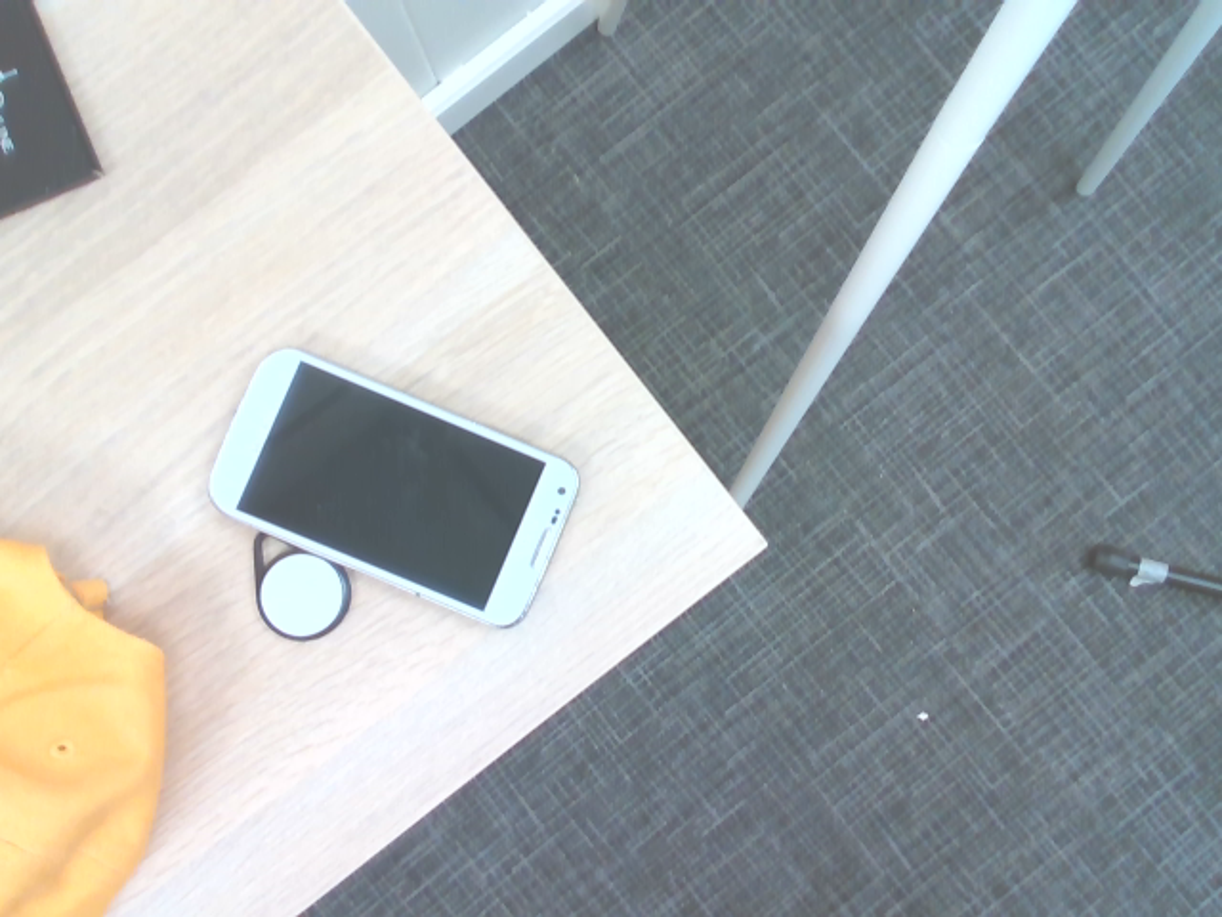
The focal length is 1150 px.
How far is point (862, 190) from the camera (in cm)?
117.8
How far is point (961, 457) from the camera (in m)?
1.131
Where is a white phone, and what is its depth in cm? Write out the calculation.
Pixel: (390, 482)
Opposite edges: (231, 421), (552, 553)
Size in pixels = sqrt((552 - 231)**2 + (553 - 421)**2) = 347 px
True size ~ 13.0 cm
Distance from the camera = focal length * true size / size in pixels = 1150 * 13.0 / 347 = 43.1 cm
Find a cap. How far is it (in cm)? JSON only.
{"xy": [69, 744], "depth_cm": 37.7}
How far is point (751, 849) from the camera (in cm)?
110.9
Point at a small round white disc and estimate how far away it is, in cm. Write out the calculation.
Pixel: (302, 593)
Opposite edges: (255, 578), (345, 615)
Size in pixels = sqrt((345 - 255)**2 + (615 - 578)**2) = 97 px
True size ~ 3.7 cm
Distance from the camera = focal length * true size / size in pixels = 1150 * 3.7 / 97 = 43.9 cm
